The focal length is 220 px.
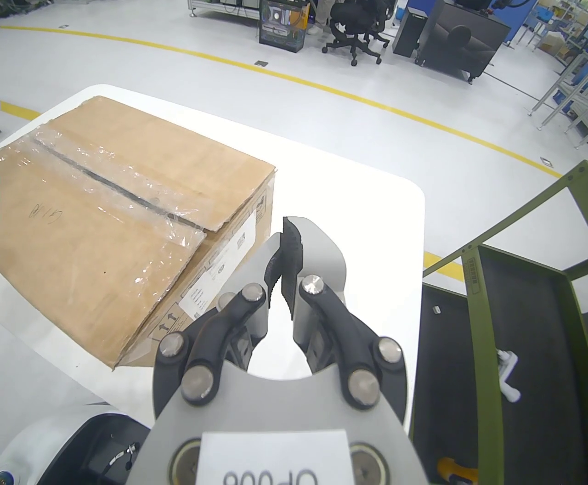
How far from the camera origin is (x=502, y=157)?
1.736 m

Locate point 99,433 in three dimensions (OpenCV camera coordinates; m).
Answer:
(-0.439, 0.482, 0.472)

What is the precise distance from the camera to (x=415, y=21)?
240.8 centimetres

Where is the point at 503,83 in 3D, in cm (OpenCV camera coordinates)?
(309.9, -210.0, 273.0)

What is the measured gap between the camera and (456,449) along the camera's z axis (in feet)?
2.047

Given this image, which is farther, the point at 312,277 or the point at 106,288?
the point at 106,288

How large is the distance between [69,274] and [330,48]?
3.243m

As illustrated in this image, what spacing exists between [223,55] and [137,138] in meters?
2.495

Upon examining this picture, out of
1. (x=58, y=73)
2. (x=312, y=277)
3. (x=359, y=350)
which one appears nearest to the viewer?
(x=359, y=350)

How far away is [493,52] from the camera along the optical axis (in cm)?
219.1

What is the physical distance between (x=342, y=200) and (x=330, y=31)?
3.393 meters

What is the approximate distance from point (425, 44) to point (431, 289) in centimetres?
308.4

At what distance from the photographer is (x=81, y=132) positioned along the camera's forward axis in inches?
9.99

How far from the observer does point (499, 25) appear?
6.619 feet

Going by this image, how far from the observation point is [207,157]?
250 millimetres

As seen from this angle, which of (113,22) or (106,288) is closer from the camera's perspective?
(106,288)

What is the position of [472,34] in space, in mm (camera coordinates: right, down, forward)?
(2112, -2216, 2149)

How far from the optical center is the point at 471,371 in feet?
2.508

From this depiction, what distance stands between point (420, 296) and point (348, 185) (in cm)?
26.1

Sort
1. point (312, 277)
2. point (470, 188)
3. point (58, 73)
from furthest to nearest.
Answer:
point (58, 73) > point (470, 188) > point (312, 277)

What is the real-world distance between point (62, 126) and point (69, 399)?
0.347m

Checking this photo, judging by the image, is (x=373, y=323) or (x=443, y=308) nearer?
(x=373, y=323)

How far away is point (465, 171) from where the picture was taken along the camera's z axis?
156.6cm
